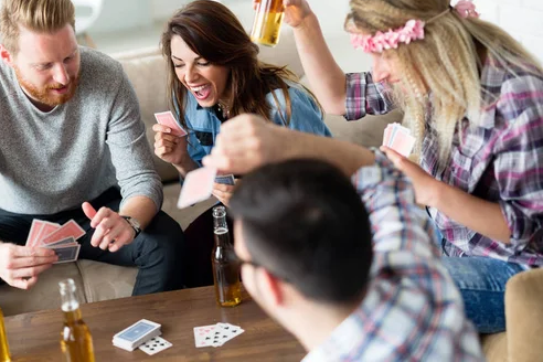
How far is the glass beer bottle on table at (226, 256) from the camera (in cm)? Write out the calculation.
Edge pixels: (219, 206), (230, 306)
True size ≈ 26.7 cm
Apparent size = √((230 − 219)² + (306 − 206)²) = 101 px
Focal length ≈ 810 px
Distance from the camera = focal length × true size ÷ apparent size = 810 × 26.7 ÷ 101 = 214.1 cm
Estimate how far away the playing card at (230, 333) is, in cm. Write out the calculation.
Edge pixels: (212, 345), (241, 327)
True size ≈ 8.5 cm
Apparent size = √((241 − 212)² + (345 − 327)²) = 34 px
Distance from the camera = focal length × true size ÷ apparent size = 810 × 8.5 ÷ 34 = 202.5 cm
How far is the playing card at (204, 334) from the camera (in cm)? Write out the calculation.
Edge pixels: (203, 325), (203, 347)
True size ≈ 5.4 cm
Apparent size = 347 − 325 = 22 px
Distance from the camera = focal length × true size ÷ apparent size = 810 × 5.4 ÷ 22 = 198.8 cm
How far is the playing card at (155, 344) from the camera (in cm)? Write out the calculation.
Edge pixels: (138, 349), (172, 344)
True size ≈ 8.3 cm
Apparent size = √((172 − 138)² + (349 − 344)²) = 34 px
Distance from the camera = focal length × true size ÷ apparent size = 810 × 8.3 ÷ 34 = 197.7 cm
